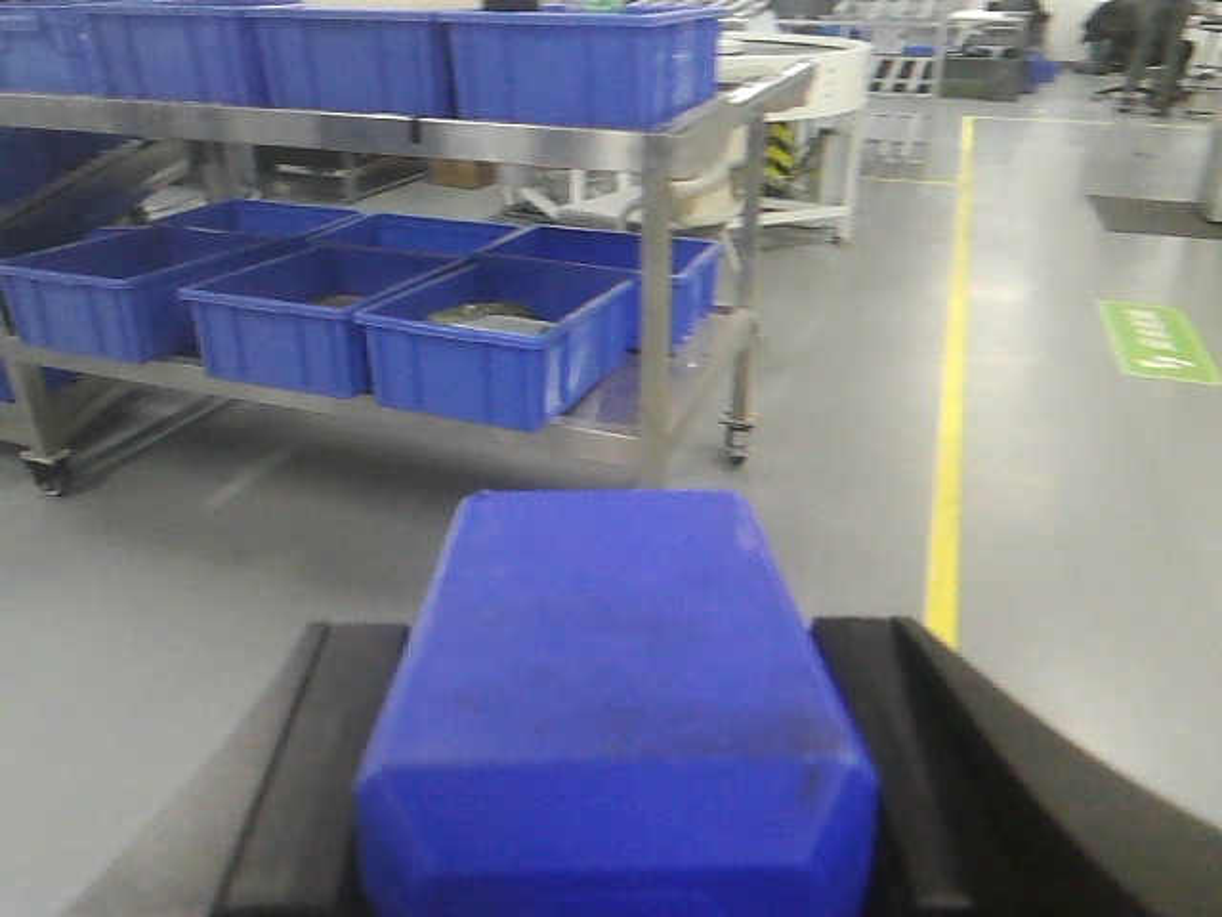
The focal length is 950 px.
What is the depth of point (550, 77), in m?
1.458
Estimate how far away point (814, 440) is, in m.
2.369
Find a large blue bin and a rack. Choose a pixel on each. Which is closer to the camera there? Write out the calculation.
Large blue bin: pixel (617, 736), depth ~ 8.7 cm
Rack: pixel (631, 425), depth ~ 161.8 cm
Comparison: 8.7 < 161.8
Closer: large blue bin
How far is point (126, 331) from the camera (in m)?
1.829
